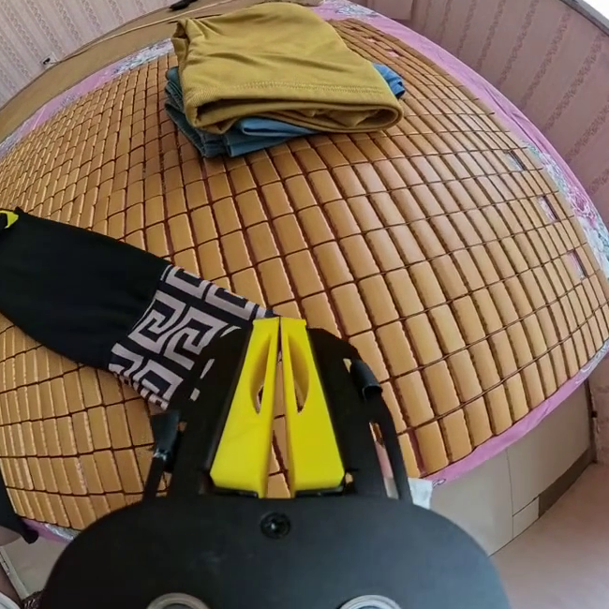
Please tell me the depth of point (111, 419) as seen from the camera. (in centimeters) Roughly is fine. Approximately 19cm.
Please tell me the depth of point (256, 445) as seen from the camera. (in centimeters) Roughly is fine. Approximately 6cm.
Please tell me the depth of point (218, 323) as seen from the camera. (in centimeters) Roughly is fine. Approximately 21cm.
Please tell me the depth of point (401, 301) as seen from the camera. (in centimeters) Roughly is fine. Approximately 22cm.
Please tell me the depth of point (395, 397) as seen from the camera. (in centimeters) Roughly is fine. Approximately 20cm.
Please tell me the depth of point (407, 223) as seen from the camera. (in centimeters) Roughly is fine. Approximately 25cm.
